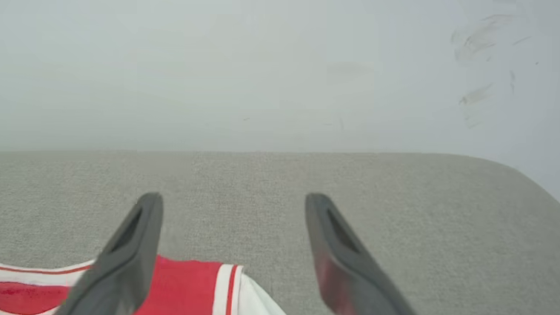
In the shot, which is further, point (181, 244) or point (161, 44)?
point (161, 44)

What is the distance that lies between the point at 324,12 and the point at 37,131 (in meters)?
0.54

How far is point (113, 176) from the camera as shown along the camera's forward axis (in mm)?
402

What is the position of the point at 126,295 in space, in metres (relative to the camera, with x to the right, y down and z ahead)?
(-0.034, 0.030, 0.074)

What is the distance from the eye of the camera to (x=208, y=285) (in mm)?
256

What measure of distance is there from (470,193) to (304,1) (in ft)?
1.11

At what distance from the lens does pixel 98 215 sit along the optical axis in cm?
33.4

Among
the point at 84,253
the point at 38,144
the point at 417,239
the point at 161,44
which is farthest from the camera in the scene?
the point at 38,144

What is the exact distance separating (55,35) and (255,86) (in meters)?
0.33

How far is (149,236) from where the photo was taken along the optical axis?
87mm

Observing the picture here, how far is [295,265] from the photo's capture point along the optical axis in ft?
0.97

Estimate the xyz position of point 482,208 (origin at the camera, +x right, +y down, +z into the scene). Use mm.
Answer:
(204, 52, 391)

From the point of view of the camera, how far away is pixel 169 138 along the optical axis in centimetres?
63.5

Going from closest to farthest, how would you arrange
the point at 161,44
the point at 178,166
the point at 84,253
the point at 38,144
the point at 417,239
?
the point at 84,253, the point at 417,239, the point at 178,166, the point at 161,44, the point at 38,144

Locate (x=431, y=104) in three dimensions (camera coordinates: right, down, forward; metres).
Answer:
(0.242, -0.084, 0.628)

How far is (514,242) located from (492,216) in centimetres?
3.9

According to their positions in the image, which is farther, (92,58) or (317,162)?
(92,58)

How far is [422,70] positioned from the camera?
60.1 cm

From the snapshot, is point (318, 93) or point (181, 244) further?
point (318, 93)

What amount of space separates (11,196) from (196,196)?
0.676 feet

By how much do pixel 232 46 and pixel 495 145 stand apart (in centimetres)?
47.6

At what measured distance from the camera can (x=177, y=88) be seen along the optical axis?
59.2cm

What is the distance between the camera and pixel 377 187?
410 mm
